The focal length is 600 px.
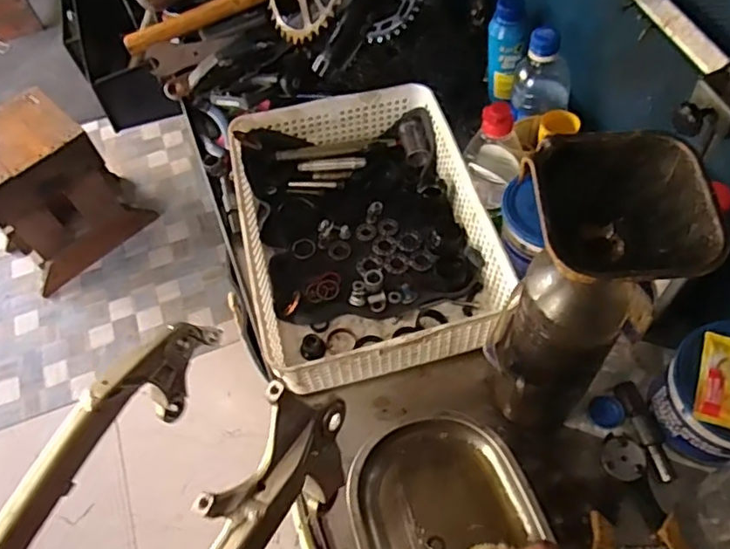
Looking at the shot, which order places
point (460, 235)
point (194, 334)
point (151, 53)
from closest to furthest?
1. point (194, 334)
2. point (460, 235)
3. point (151, 53)

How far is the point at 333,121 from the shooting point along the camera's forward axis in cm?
73.1

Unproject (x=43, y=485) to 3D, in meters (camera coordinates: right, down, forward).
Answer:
(-0.221, 0.145, 0.414)

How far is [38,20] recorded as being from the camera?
2.293m

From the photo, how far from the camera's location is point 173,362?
487mm

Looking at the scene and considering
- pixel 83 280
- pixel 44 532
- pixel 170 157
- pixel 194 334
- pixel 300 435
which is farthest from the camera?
pixel 170 157

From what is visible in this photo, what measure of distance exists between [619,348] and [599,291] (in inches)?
10.16

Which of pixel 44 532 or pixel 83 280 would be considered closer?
pixel 44 532

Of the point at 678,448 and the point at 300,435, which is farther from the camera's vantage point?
the point at 678,448

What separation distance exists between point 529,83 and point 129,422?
1.171 meters

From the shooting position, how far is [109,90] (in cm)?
110.5

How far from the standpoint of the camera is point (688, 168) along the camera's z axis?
1.106ft

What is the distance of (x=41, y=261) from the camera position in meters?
1.653

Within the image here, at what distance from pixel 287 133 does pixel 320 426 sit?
43.1 cm

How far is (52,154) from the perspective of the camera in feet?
4.804

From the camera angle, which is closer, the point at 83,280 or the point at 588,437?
the point at 588,437

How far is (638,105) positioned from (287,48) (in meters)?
0.450

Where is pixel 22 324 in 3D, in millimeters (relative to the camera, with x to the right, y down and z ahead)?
(-953, 138, 1676)

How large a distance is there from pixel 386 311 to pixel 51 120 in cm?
120.5

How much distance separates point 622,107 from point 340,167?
0.321 meters

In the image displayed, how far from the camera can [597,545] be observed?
0.508 meters

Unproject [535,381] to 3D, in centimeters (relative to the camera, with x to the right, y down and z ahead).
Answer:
(13.9, 8.8, 49.2)

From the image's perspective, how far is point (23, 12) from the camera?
2234mm
